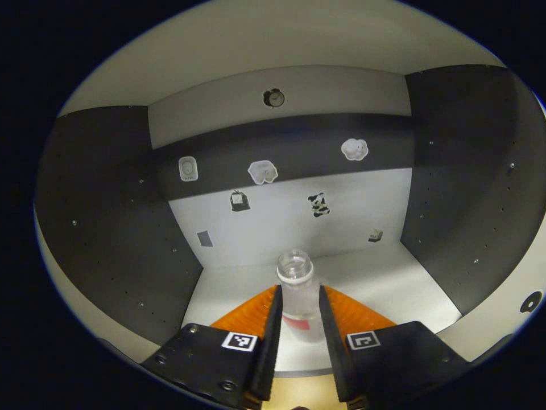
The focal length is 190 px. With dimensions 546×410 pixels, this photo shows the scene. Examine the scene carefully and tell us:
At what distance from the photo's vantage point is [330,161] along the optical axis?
27.8 centimetres

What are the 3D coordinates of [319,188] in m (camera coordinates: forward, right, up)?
(0.301, 0.079, 0.033)

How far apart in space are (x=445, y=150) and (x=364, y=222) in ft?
0.75

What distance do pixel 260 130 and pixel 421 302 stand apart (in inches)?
16.59

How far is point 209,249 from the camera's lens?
0.38m

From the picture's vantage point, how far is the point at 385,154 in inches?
10.36

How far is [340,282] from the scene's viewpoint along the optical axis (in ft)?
0.97

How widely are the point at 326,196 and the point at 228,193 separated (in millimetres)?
172

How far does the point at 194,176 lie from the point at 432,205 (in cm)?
42.4

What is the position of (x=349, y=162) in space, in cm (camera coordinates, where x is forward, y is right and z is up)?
(27.6, 12.5, 8.1)

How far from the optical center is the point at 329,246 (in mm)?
364

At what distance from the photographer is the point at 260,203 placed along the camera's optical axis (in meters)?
0.32

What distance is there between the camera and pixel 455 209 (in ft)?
0.55

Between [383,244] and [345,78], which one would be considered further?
[383,244]

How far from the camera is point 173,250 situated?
31.1 centimetres

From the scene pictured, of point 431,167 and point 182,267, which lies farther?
point 182,267

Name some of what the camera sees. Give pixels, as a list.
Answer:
- cabinet (108, 199)
- upright clear bottle (296, 279)
